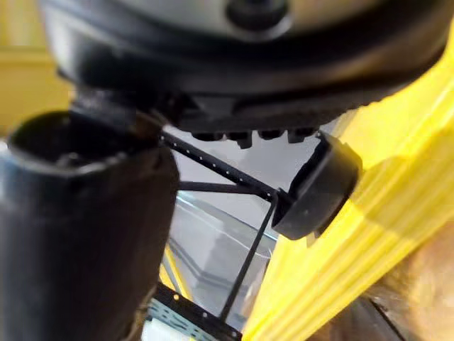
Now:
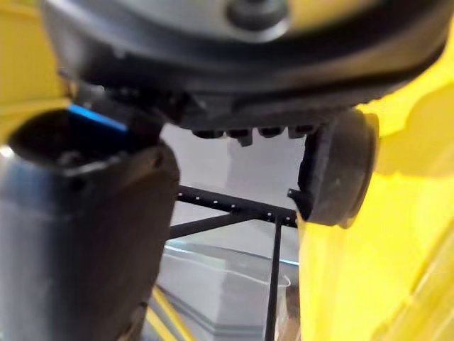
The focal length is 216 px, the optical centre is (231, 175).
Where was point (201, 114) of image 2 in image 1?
on the gripper
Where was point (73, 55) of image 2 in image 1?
on the gripper
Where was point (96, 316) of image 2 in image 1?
on the gripper
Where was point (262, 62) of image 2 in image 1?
on the gripper
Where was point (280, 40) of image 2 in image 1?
on the gripper
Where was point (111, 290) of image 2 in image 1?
on the gripper
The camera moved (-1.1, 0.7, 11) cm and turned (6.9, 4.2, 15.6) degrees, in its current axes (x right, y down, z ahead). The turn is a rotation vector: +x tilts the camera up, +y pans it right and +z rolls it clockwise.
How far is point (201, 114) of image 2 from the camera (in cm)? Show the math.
Match in image 1: it moves with the camera, so can't triangulate
Depth by eye ~ 6.2 cm
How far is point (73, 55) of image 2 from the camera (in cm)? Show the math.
Match in image 1: it moves with the camera, so can't triangulate
Depth by eye ~ 5.0 cm
